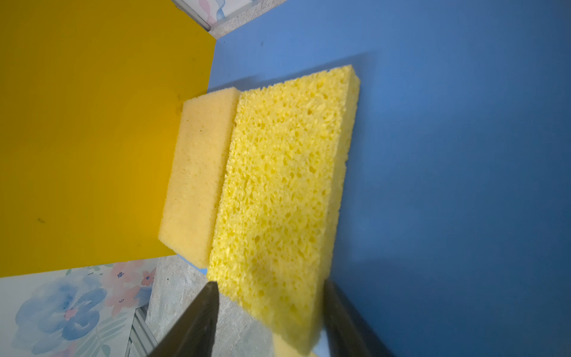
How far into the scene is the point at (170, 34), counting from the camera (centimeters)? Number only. 16.6
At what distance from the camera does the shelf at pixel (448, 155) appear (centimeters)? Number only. 7.7
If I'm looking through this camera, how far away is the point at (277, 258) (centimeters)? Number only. 10.0
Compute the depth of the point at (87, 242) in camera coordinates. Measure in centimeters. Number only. 13.7
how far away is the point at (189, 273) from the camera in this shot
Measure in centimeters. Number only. 40.9
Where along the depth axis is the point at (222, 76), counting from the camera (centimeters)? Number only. 18.1
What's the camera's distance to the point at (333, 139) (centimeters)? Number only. 8.9
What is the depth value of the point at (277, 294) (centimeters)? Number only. 9.7
